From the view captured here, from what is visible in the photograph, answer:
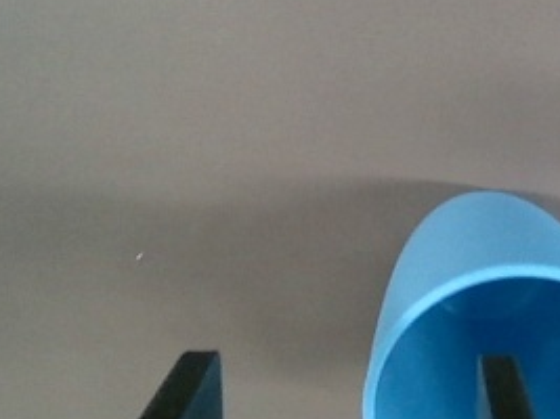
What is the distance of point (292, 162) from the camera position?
0.30 metres

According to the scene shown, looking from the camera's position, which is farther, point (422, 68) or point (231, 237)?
point (231, 237)

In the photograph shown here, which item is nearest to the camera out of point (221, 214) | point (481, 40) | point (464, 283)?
point (464, 283)

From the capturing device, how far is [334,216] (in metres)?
0.31

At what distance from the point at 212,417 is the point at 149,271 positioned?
16.2cm

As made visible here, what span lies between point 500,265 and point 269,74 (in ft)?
0.42

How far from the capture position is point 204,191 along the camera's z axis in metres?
0.31

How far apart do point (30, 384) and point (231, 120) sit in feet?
0.44

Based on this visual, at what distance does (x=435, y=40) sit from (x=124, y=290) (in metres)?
0.15

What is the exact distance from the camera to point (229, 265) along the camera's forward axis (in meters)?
0.32

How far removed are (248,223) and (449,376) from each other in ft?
0.30

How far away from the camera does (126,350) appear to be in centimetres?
33.6

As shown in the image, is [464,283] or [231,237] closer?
[464,283]

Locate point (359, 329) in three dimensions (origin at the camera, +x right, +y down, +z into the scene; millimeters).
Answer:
(31, 46, 319)

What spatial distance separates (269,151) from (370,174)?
1.49 inches

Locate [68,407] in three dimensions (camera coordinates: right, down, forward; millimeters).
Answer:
(-81, 76, 347)

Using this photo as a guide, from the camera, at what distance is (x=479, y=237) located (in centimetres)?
23.0

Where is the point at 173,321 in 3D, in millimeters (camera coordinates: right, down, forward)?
(-39, 42, 329)

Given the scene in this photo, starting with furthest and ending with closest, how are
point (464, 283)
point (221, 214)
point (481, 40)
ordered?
point (221, 214)
point (481, 40)
point (464, 283)

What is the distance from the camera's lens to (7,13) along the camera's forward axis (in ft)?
0.98

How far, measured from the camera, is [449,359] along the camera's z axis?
285 mm

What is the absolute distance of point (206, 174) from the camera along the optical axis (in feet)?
1.01

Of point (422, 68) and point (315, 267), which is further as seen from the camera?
point (315, 267)
